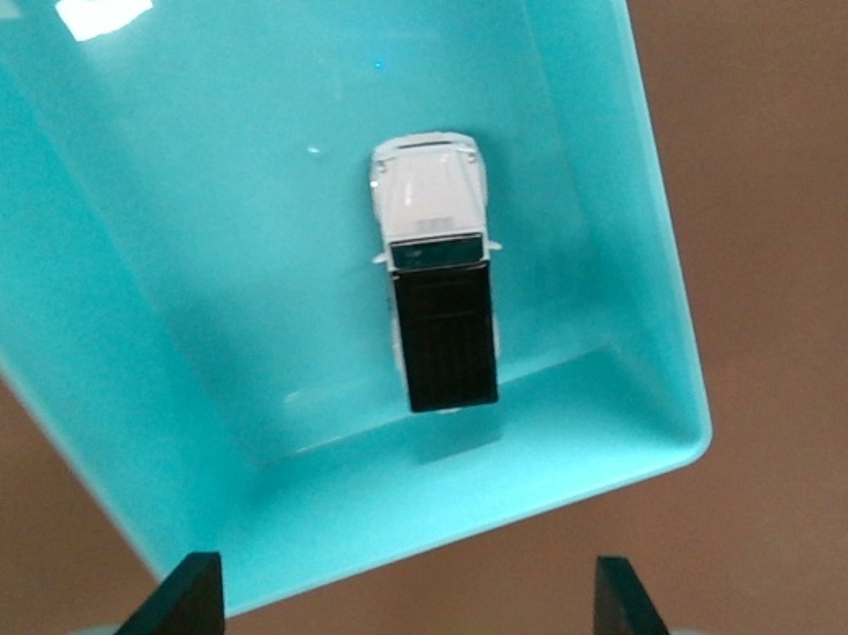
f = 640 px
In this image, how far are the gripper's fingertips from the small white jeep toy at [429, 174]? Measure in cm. 17.7 cm.
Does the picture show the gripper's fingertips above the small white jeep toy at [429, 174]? No.
